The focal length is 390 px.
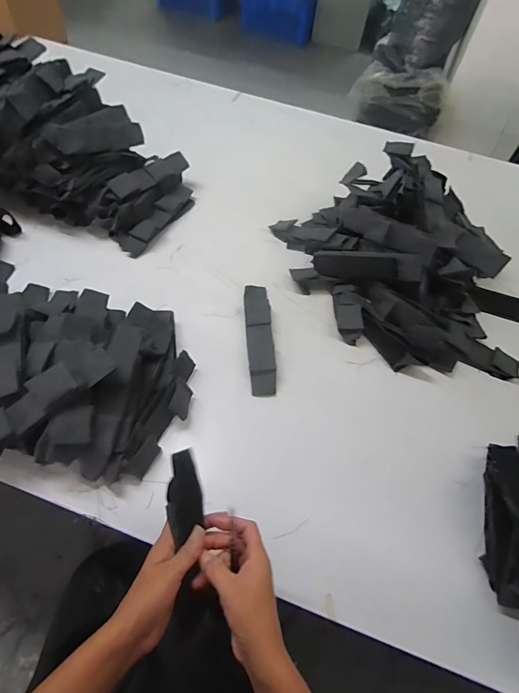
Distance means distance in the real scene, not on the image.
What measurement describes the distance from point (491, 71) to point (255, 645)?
2.72m

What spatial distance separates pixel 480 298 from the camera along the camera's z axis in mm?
814

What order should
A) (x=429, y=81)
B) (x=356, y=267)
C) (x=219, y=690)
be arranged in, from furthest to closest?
(x=429, y=81)
(x=356, y=267)
(x=219, y=690)

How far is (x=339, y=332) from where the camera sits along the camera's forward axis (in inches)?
28.44

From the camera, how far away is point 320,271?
791 millimetres

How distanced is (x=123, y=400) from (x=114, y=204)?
17.96 inches

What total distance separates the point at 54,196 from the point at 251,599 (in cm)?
79.4

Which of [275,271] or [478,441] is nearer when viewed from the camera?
[478,441]

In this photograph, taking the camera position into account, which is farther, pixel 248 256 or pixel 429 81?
pixel 429 81

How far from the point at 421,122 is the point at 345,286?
1.74 metres

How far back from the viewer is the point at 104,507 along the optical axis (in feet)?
1.78

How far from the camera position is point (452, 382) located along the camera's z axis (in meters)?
0.70

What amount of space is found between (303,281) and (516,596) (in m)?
0.57

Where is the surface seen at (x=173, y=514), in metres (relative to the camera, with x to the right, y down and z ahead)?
(-0.090, 0.176, 0.409)

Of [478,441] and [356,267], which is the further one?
[356,267]

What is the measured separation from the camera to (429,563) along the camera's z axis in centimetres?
53.3

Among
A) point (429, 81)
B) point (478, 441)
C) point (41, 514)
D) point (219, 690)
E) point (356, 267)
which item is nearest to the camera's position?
point (219, 690)

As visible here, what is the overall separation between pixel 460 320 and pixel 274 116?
0.87 metres

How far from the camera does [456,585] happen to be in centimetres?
52.0

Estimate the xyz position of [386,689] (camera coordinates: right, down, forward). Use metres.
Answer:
(0.387, 1.042, 1.186)

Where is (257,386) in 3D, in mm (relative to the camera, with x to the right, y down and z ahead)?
(-3, 67, 653)

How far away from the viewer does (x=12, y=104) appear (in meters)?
0.67

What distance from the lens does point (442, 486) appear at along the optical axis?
577mm
